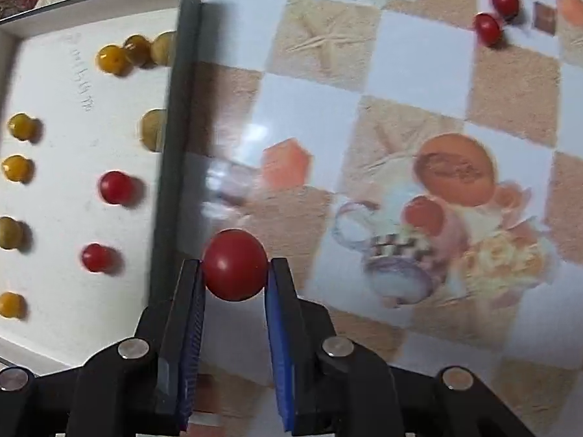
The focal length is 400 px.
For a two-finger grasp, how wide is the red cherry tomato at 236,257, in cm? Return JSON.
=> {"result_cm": 1.9}
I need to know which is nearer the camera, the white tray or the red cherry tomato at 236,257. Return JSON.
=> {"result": "red cherry tomato"}
